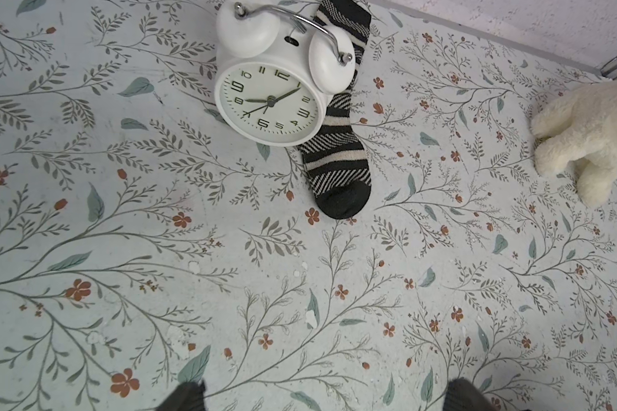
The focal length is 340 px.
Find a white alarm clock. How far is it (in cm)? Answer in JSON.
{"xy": [284, 59], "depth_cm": 26.6}
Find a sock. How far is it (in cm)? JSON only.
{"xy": [334, 155], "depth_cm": 37.5}
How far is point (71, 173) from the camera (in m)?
0.28
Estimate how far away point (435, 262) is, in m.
0.40
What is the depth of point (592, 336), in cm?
45.5
